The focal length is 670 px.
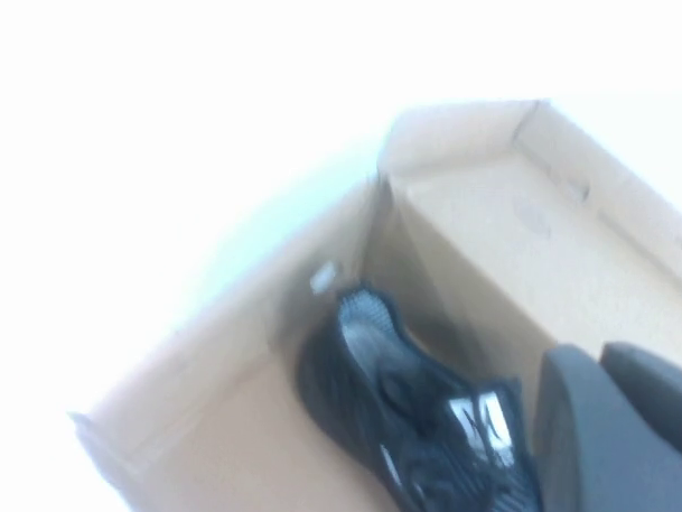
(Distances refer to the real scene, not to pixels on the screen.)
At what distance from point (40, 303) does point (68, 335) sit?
0.110ft

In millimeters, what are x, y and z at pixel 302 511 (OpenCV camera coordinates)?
(-24, 161, 423)

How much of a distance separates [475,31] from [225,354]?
387 millimetres

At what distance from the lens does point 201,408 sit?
17.49 inches

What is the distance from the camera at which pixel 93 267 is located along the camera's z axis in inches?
19.42

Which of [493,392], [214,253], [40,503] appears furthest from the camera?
[214,253]

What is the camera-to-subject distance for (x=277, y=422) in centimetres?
44.7

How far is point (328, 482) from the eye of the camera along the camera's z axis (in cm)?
43.2

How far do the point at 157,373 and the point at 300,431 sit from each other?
12.9 centimetres

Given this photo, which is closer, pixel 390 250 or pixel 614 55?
pixel 390 250

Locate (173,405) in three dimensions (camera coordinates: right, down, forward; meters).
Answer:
(-0.101, 0.089, 0.403)

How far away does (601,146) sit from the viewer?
51.1 cm

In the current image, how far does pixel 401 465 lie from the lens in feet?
1.234

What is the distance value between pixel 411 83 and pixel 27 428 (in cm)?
40.3

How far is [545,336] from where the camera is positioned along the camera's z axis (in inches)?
14.44

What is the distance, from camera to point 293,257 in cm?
37.3

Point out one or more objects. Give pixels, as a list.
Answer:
- shoe box [522,236]

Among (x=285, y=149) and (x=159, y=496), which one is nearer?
(x=159, y=496)
